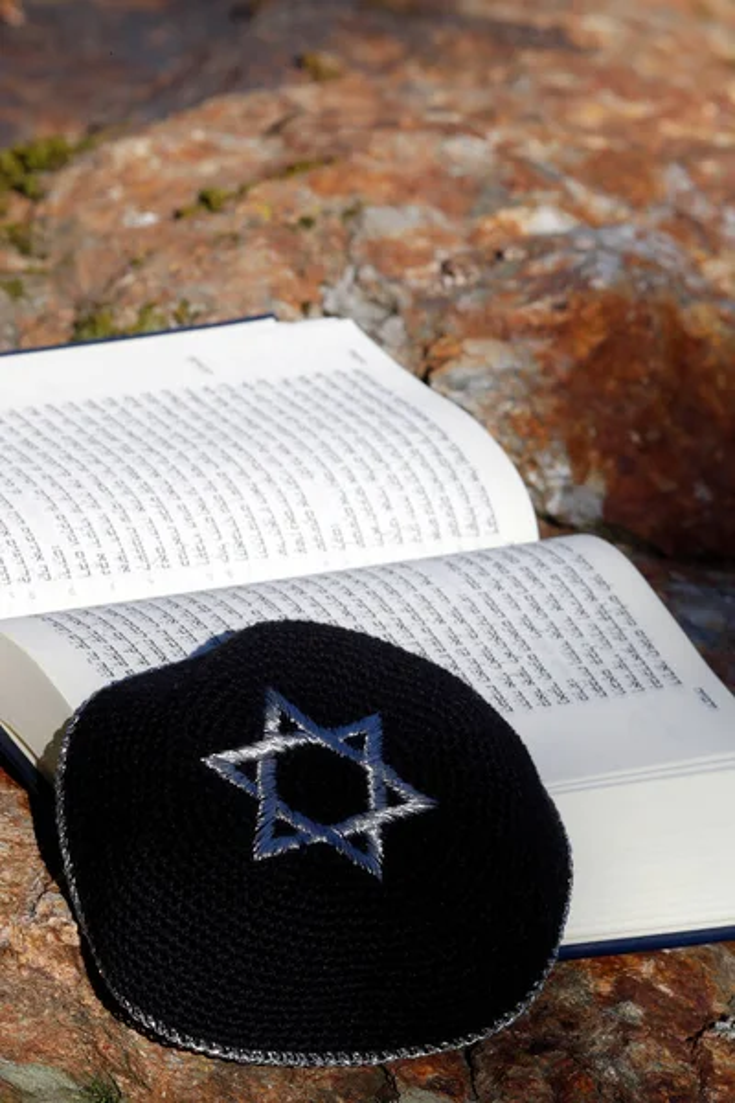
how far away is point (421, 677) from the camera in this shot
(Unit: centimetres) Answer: Maybe 87.4 centimetres.
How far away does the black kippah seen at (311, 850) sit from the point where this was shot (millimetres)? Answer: Approximately 806 millimetres.
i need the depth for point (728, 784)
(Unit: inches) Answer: It's 35.8 inches away.
